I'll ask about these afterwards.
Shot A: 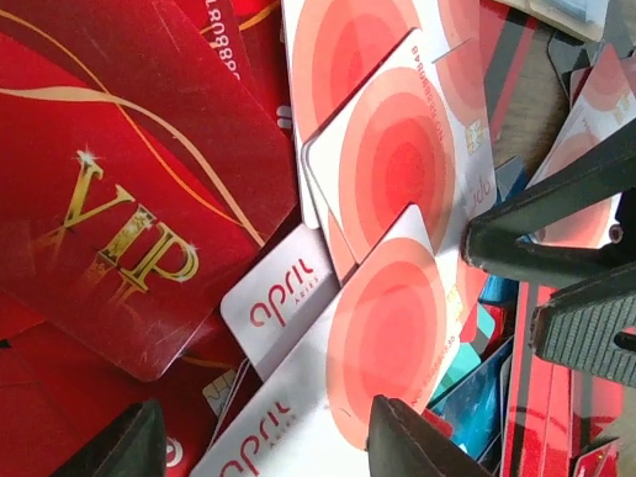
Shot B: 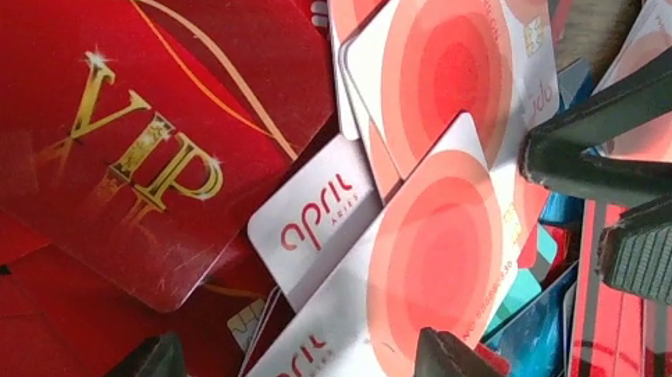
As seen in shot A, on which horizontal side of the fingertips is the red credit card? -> Left
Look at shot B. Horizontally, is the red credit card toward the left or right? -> Left
